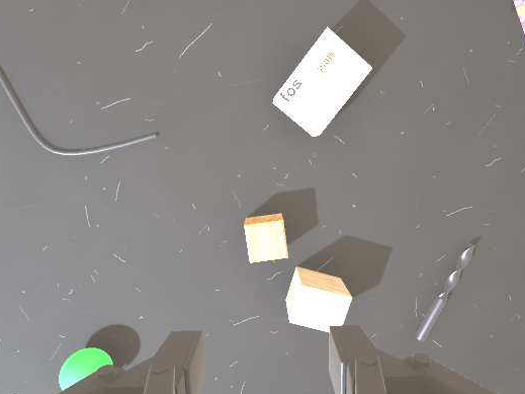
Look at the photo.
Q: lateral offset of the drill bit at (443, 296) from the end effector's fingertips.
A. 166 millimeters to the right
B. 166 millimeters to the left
A.

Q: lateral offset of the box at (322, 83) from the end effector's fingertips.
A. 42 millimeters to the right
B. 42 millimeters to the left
A.

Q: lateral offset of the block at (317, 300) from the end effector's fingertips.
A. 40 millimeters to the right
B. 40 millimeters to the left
A.

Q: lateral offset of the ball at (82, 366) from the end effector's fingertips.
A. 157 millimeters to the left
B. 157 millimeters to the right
A.

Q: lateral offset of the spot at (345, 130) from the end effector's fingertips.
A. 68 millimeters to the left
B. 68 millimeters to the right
B.

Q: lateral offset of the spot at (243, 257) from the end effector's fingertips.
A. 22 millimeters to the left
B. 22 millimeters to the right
A.

